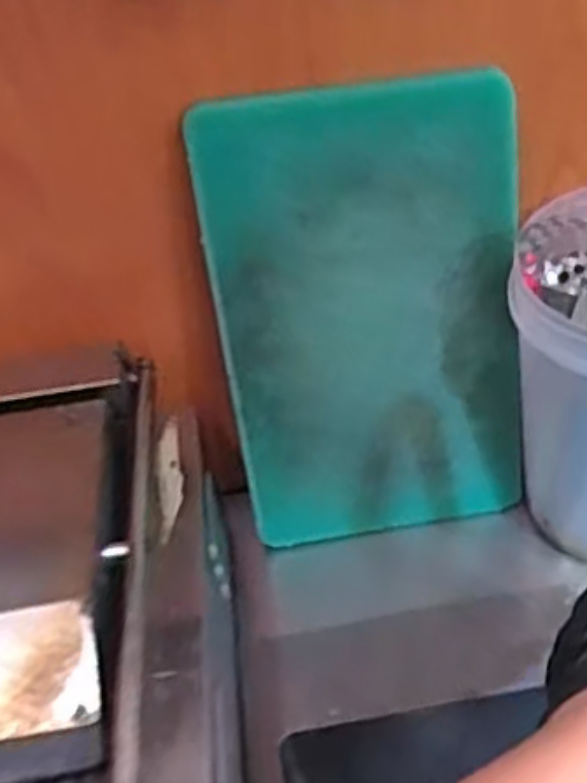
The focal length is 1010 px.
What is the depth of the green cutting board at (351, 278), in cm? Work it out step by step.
Opposite edges: (351, 84), (351, 537)
Real span ≈ 30.3 cm
Span in the image = 537 - 84 = 453 px
Depth = focal length · real span / span in the image = 1010 · 30.3 / 453 = 67.6 cm
